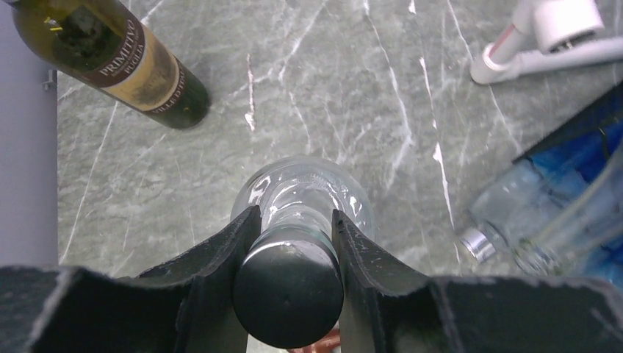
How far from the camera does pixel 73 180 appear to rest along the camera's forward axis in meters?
0.425

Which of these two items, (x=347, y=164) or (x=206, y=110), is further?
(x=206, y=110)

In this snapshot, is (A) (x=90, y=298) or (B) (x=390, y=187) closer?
(A) (x=90, y=298)

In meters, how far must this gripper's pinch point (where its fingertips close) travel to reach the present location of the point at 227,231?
0.045

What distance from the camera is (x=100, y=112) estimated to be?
1.424 ft

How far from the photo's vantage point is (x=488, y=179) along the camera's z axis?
1.217 feet

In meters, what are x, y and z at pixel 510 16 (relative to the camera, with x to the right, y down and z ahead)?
(0.251, -0.203, 0.393)

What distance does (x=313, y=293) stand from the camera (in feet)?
0.296

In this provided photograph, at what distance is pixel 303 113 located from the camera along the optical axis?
40.4cm

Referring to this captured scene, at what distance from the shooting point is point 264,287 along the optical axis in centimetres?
9.1

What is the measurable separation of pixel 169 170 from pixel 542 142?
1.447ft

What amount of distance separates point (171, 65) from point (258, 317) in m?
0.300

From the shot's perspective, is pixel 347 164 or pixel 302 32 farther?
pixel 302 32

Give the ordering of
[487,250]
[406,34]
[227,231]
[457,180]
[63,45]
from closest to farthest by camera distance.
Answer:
[227,231], [63,45], [487,250], [457,180], [406,34]

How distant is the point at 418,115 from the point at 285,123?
16.5cm

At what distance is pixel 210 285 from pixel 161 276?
11mm

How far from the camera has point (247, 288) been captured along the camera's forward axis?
0.091 metres

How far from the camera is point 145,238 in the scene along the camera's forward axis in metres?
0.404

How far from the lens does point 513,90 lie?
381 millimetres

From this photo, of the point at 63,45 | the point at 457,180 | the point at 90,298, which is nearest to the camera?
the point at 90,298

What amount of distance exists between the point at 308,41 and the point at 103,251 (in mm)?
383

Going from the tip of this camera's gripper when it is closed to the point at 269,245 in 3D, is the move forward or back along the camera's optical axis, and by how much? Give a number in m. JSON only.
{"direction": "back", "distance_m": 0.057}

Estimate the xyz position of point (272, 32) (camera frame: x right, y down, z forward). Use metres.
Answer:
(-0.050, -0.195, 0.422)

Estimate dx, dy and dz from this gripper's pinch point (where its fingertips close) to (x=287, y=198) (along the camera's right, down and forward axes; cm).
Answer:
(-0.6, -0.6, 2.2)

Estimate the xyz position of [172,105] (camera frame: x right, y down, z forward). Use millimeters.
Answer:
(-151, -79, 344)

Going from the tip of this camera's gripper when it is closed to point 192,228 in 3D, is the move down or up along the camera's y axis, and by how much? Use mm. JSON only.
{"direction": "down", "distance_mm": 45}

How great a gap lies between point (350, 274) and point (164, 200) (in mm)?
383
